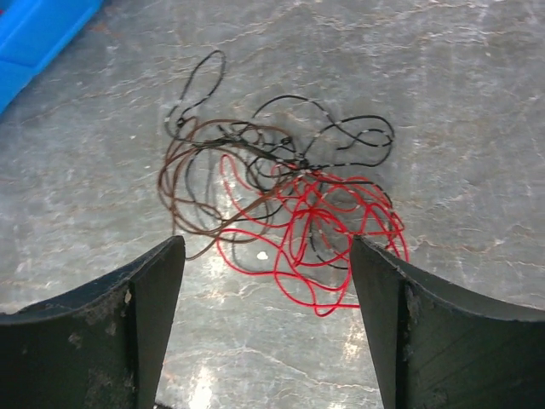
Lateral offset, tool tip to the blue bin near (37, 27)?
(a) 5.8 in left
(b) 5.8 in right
a
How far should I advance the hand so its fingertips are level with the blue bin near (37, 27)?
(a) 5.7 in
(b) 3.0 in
a
